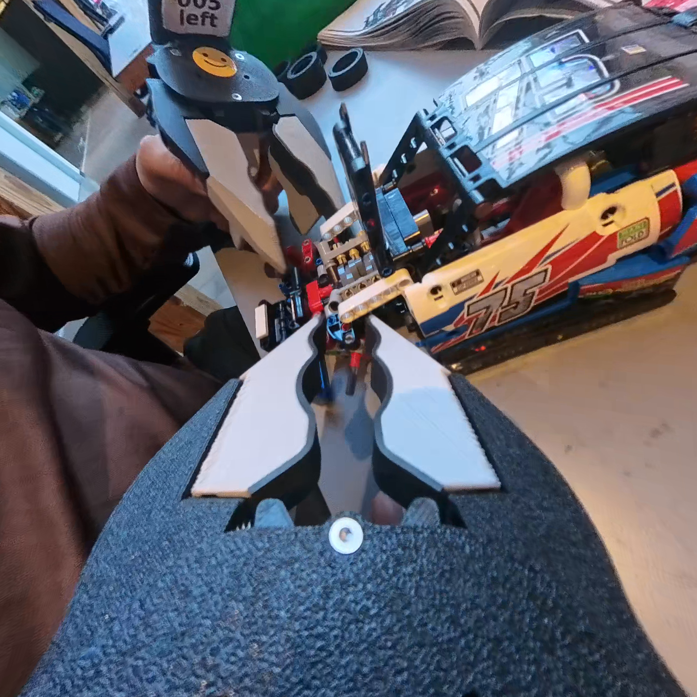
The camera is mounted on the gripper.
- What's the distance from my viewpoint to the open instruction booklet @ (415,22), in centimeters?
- 26.9cm
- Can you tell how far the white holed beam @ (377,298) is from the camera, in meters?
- 0.135m
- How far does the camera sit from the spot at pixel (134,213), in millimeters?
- 280mm
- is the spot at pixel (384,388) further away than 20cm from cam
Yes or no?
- no
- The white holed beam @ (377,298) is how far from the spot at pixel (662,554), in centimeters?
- 13.6cm
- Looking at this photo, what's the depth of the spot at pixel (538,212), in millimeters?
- 113mm
